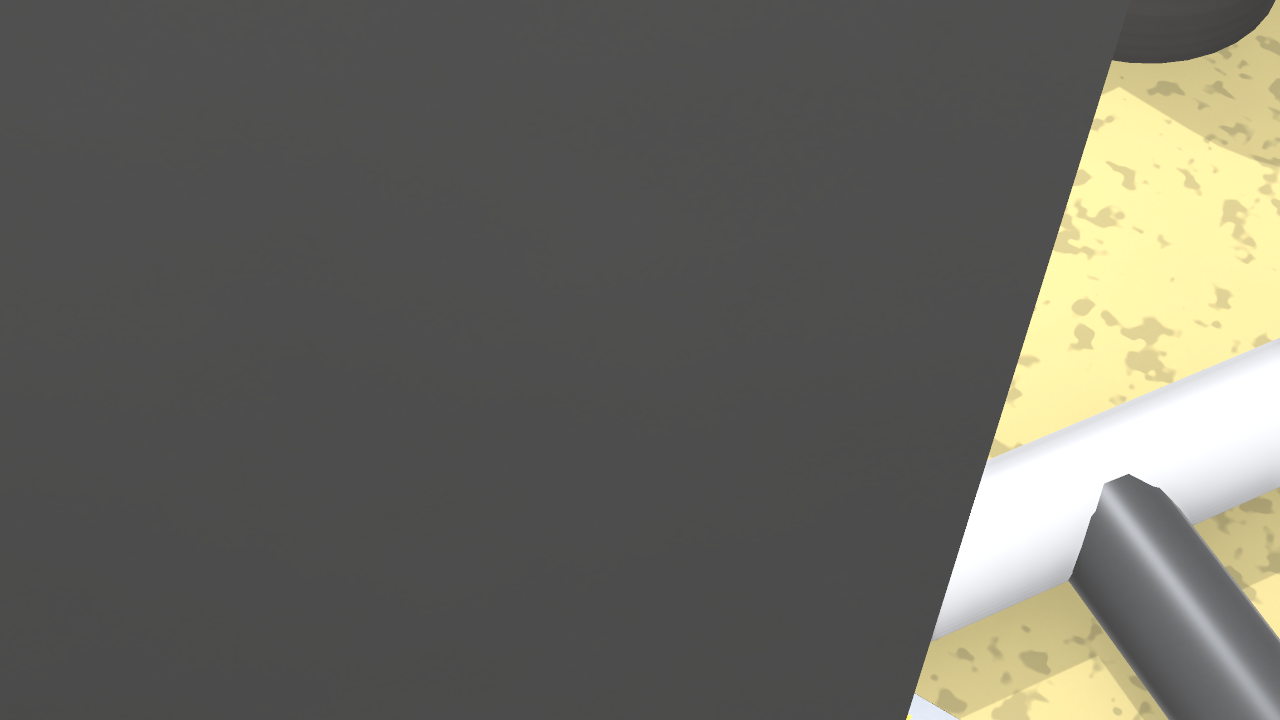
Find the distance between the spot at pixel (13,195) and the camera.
Approx. 8.5 in
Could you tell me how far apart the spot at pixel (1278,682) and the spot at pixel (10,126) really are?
Approx. 11.5 in
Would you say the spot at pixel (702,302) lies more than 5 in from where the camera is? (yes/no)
Yes
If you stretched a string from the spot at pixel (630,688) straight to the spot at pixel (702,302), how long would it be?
Approx. 2.9 in
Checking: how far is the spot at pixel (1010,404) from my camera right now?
Approx. 19.8 in
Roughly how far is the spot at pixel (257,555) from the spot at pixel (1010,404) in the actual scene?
Approx. 10.4 in
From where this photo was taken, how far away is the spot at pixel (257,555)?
Approx. 10.4 in
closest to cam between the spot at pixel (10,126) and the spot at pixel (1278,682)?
The spot at pixel (10,126)
